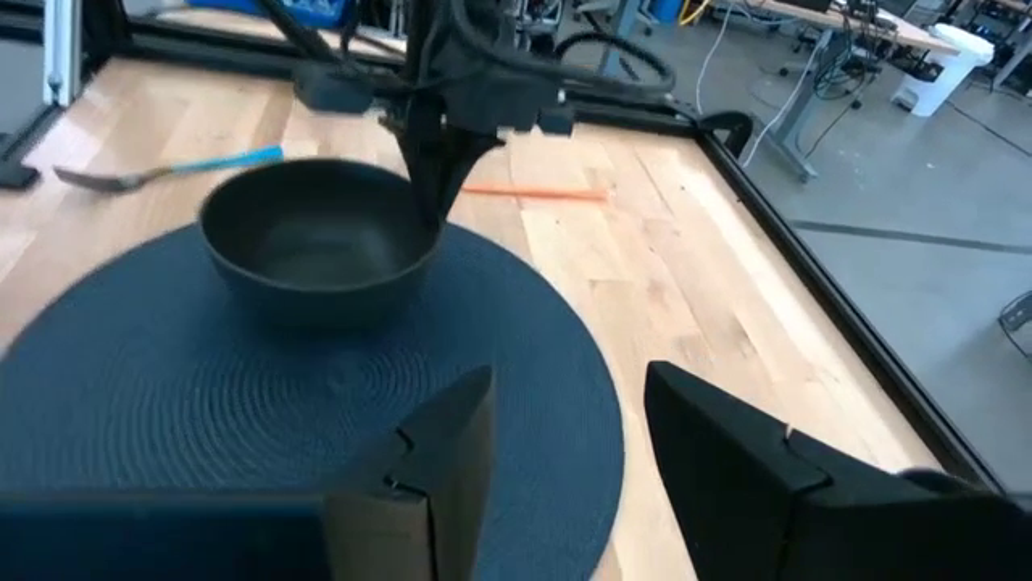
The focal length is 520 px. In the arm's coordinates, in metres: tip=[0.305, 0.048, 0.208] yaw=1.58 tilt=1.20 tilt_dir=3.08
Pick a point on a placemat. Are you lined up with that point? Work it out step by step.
Placemat: pixel (242, 422)
Spot straight below the gripper: below the image
Gap right in the image ≈ -0.138 m
Gap up in the image ≈ 0.109 m
Image right, in the arm's axes = (cos(yaw), sin(yaw)) = (cos(1.58), sin(1.58)) = (-0.009, 1.000)
Image up, in the arm's axes = (-sin(yaw), cos(yaw)) = (-1.000, -0.009)
Move = gap right × image right + gap up × image up = -0.138 × (-0.009, 1.000) + 0.109 × (-1.000, -0.009) = (-0.108, -0.139) m
New position = tip + move = (0.305, 0.048) + (-0.108, -0.139) = (0.197, -0.091) m
Length of the move = √((-0.108)² + (-0.139)²) = 0.176 m
Lined up (within 0.02 m)? 0.176 ≥ 0.02, so no
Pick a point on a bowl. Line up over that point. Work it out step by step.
Bowl: pixel (315, 242)
Spot straight below the gripper: below the image
Gap right in the image ≈ -0.133 m
Gap up in the image ≈ 0.250 m
Image right, in the arm's axes = (cos(yaw), sin(yaw)) = (cos(1.58), sin(1.58)) = (-0.009, 1.000)
Image up, in the arm's axes = (-sin(yaw), cos(yaw)) = (-1.000, -0.009)
Move = gap right × image right + gap up × image up = -0.133 × (-0.009, 1.000) + 0.250 × (-1.000, -0.009) = (-0.249, -0.135) m
New position = tip + move = (0.305, 0.048) + (-0.249, -0.135) = (0.056, -0.087) m
Length of the move = √((-0.249)² + (-0.135)²) = 0.283 m
Lined up to begin with (within 0.02 m)? 0.283 ≥ 0.02, so no
